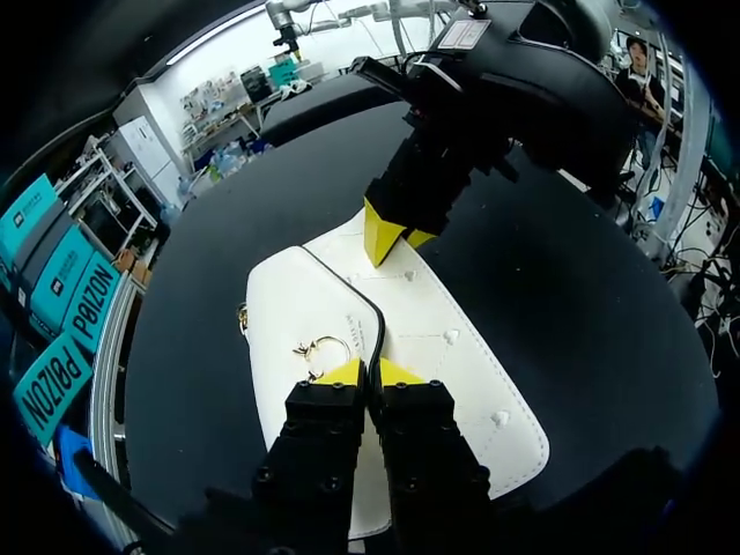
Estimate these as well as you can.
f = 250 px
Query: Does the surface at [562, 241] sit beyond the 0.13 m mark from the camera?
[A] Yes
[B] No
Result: [A]
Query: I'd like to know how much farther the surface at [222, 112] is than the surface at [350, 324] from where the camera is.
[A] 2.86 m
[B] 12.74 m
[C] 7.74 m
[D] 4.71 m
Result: [A]
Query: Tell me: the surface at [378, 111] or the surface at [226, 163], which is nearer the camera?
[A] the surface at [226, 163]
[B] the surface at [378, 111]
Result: [B]
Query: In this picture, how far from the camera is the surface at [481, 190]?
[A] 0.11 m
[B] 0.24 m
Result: [B]
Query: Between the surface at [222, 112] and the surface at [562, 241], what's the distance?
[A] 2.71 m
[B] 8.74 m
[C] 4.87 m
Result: [C]
